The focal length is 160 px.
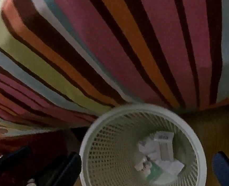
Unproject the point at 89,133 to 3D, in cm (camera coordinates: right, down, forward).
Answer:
(-5.3, 8.3, 32.7)

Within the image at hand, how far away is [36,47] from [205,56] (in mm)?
198

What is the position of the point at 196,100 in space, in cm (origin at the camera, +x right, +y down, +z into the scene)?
(16.1, 1.2, 28.9)

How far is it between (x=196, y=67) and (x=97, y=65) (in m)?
0.13

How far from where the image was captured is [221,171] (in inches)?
3.06

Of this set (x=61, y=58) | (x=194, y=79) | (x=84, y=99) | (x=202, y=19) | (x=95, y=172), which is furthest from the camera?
(x=95, y=172)

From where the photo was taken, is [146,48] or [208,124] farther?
[208,124]

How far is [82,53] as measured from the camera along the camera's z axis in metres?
0.18

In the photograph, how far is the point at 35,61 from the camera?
7.46 inches

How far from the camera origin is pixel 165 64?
188 millimetres

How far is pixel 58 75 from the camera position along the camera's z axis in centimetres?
21.6

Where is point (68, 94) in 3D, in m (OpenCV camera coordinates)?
(-0.077, 0.001, 0.259)

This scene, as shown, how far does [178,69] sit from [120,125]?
214 mm

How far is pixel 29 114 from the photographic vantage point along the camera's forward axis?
0.34m

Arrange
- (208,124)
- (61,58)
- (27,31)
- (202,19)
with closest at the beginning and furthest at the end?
(202,19) → (27,31) → (61,58) → (208,124)

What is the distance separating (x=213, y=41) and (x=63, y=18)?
15.5 cm

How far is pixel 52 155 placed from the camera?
1.326 ft

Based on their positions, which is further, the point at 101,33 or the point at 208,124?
the point at 208,124

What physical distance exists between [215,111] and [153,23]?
425mm

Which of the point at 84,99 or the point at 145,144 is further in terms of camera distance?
the point at 145,144

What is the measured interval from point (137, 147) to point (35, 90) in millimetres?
354

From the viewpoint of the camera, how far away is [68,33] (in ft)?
0.50

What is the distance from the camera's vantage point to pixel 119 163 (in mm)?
418
